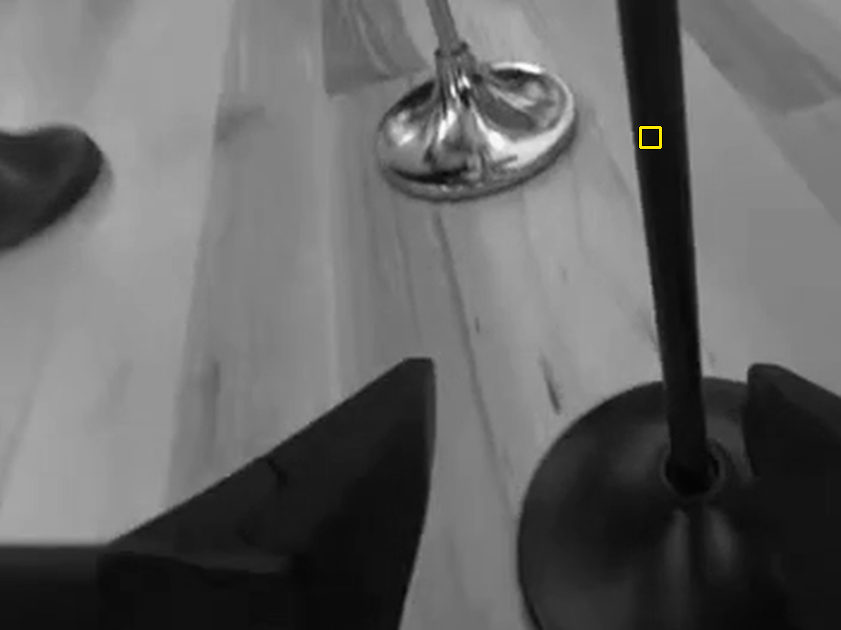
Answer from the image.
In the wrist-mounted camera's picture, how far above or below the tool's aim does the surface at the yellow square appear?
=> A correction of 4.0 cm up.
